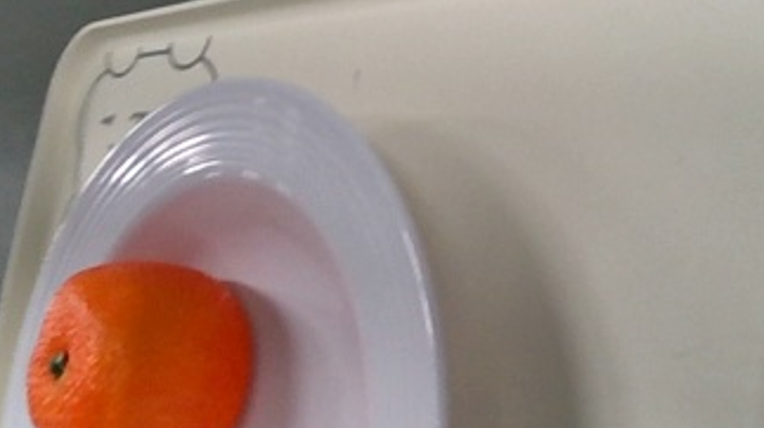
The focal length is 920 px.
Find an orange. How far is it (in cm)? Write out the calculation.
Position in the image: (136, 367)
Opposite edges: (29, 367), (254, 367)
Size in the image = 254 - 29 = 225 px
True size ≈ 7.1 cm
Depth = focal length × true size / size in the image = 920 × 7.1 / 225 = 29.0 cm
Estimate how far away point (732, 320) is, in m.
0.20
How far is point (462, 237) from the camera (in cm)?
25.9
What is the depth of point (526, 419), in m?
0.23
